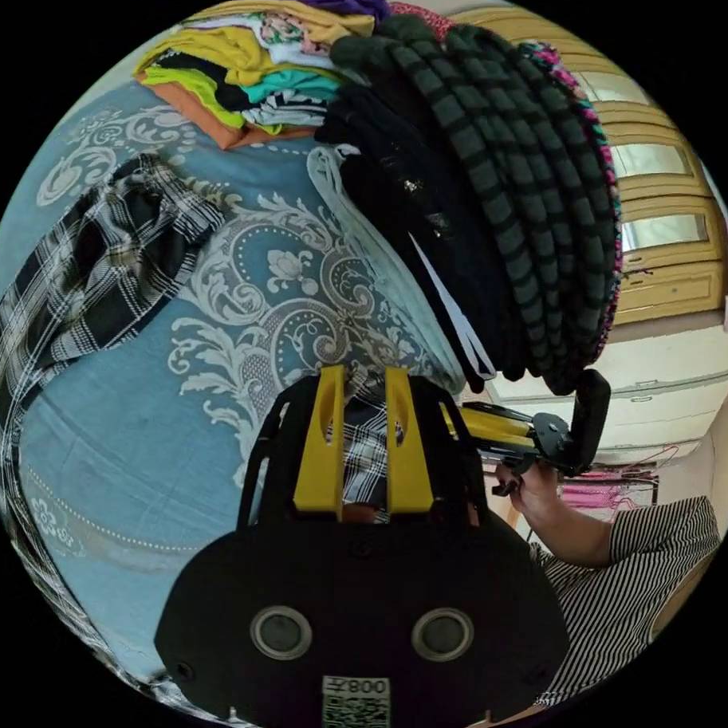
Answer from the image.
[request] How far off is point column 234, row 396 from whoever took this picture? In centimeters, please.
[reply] About 21.3 centimeters
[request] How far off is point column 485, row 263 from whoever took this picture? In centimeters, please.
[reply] About 24.4 centimeters
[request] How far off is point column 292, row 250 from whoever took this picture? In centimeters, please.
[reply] About 27.9 centimeters
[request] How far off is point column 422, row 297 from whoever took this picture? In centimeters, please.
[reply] About 34.0 centimeters
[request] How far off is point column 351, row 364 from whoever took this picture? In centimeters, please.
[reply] About 31.8 centimeters
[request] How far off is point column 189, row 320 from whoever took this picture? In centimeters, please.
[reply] About 19.1 centimeters
